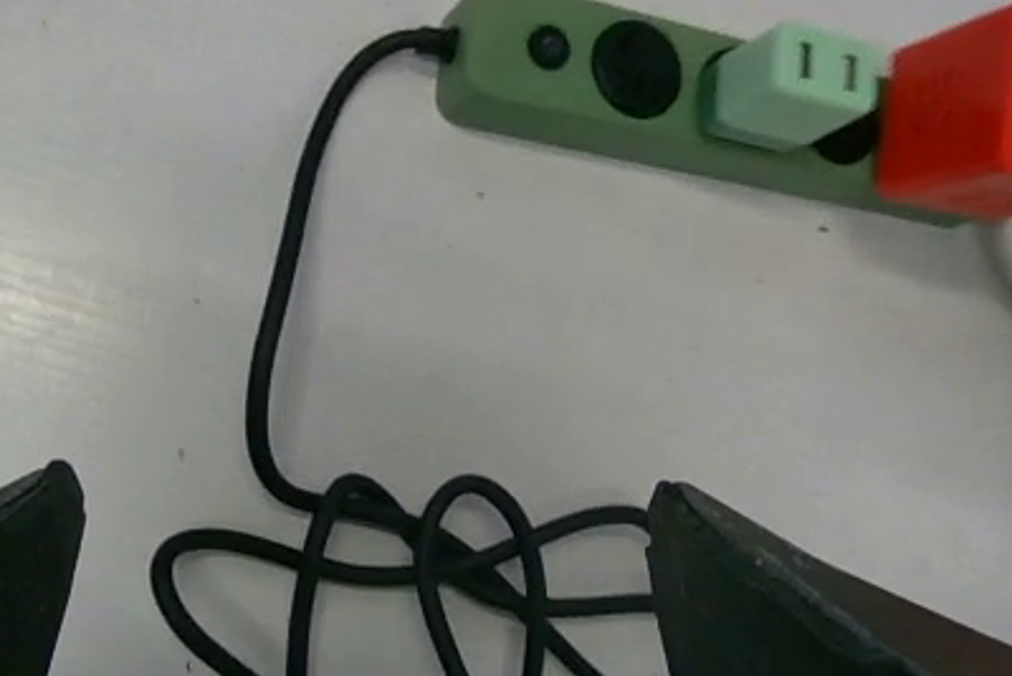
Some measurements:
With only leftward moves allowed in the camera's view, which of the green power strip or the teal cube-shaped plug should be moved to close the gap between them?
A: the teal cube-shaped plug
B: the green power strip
A: the teal cube-shaped plug
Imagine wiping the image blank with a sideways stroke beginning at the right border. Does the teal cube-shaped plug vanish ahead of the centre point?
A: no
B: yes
B: yes
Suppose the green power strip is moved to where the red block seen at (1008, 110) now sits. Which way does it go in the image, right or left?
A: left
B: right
B: right
